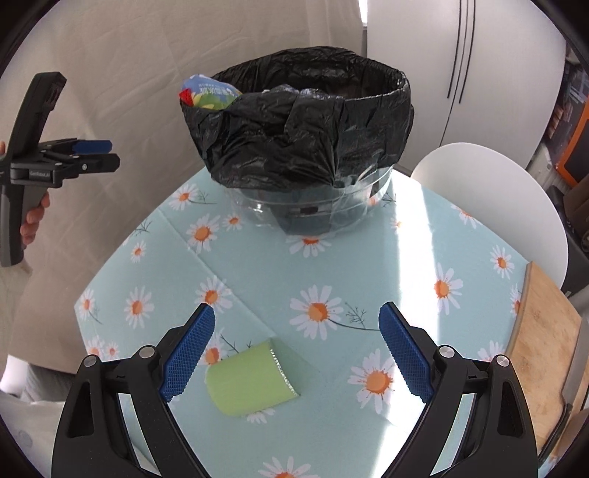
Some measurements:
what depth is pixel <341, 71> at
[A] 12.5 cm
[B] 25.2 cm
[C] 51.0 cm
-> [B] 25.2 cm
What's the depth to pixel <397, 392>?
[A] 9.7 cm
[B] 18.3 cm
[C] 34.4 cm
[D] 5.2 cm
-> [B] 18.3 cm
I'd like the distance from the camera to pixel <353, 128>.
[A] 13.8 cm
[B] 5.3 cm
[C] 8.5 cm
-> [A] 13.8 cm
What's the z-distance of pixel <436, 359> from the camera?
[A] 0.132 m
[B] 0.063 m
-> [B] 0.063 m
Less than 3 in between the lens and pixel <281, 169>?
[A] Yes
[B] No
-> [B] No
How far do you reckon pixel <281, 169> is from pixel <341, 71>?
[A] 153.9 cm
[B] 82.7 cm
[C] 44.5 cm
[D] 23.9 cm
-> [D] 23.9 cm
